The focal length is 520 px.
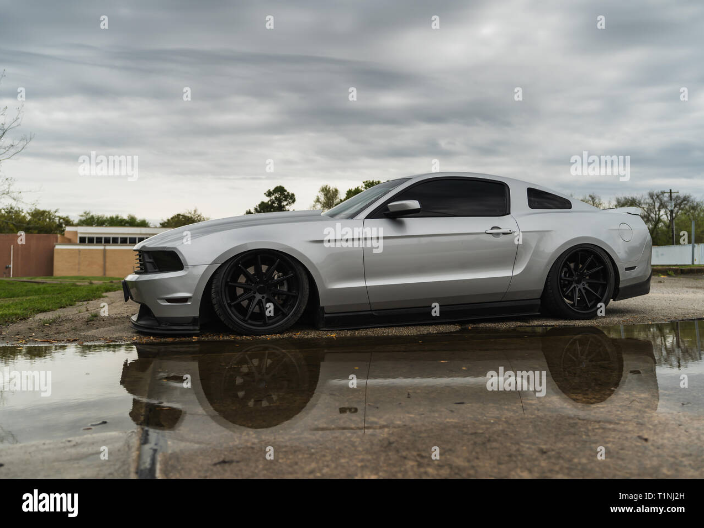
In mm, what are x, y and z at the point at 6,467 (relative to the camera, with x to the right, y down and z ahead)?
(-1243, 733, 1862)

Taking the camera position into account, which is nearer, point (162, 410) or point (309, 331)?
point (162, 410)

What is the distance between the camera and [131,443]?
2063mm

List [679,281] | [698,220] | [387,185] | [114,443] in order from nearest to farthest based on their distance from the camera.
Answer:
[114,443], [387,185], [679,281], [698,220]

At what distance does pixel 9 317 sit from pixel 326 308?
402 cm

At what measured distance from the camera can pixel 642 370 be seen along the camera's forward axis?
10.7 ft

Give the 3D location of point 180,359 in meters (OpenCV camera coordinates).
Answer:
(-1.24, 0.68, 3.72)

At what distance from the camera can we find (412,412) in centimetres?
246

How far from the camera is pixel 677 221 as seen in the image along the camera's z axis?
60.9m

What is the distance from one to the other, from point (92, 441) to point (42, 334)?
346 centimetres

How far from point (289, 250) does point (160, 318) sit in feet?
4.10

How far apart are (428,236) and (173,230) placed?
94.3 inches

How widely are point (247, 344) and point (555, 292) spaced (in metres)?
3.15

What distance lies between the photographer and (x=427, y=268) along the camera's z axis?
4818 millimetres

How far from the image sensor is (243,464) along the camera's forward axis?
6.11 feet

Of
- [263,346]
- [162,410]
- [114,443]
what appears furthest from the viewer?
[263,346]

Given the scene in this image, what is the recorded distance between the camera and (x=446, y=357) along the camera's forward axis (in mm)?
3697

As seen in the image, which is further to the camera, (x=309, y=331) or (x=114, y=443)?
(x=309, y=331)

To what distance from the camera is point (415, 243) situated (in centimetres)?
478

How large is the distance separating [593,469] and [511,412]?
63cm

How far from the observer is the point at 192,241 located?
4.48 meters

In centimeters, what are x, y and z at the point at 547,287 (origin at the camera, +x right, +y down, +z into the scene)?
(201, 24, 531)

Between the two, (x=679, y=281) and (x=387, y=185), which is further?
(x=679, y=281)
